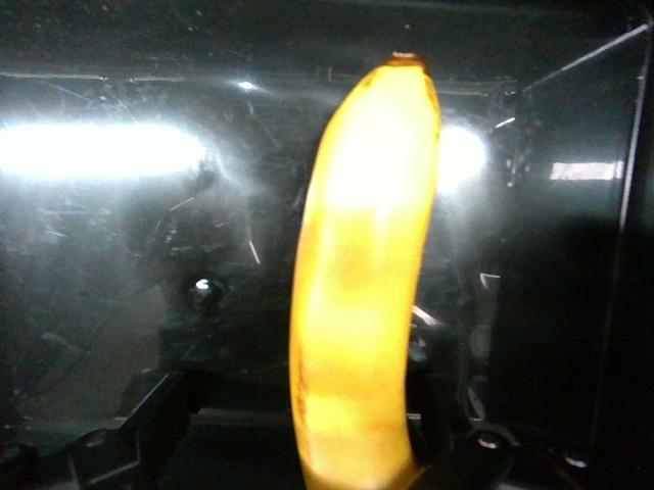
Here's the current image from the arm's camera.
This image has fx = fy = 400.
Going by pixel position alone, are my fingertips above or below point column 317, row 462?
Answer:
above
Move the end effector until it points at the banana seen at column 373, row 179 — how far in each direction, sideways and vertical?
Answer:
right 2.2 centimetres, up 8.6 centimetres
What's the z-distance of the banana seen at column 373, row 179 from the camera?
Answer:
10.4 centimetres
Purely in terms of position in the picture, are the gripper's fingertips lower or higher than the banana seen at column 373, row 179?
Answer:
lower
